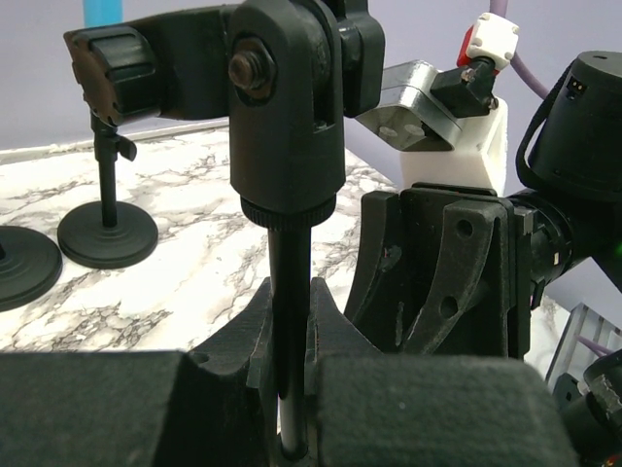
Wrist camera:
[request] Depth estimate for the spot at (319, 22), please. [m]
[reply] Around 0.067m.
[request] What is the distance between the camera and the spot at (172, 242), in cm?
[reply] It's roughly 50.9cm from the lens.
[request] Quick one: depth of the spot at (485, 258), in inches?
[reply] The camera is 5.9in from the spot at (485, 258).
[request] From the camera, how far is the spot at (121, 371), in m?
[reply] I'd say 0.033m.
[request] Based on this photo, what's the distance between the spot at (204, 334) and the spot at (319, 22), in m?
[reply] Roughly 0.407m.
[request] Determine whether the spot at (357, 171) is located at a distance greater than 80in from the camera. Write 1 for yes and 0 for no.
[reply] 0
